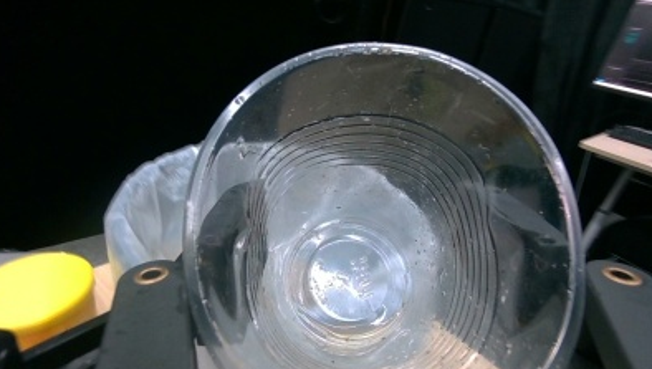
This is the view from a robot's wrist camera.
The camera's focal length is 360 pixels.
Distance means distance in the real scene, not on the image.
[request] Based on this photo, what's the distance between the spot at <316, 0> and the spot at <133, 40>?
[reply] Roughly 43.4 centimetres
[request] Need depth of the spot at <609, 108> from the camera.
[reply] Roughly 159.4 centimetres
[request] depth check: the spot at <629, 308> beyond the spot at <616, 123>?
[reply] No
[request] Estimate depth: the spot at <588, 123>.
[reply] Roughly 168.1 centimetres
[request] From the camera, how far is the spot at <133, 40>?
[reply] Roughly 73.4 centimetres
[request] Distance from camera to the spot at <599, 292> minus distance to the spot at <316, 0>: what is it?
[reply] Roughly -82.3 centimetres
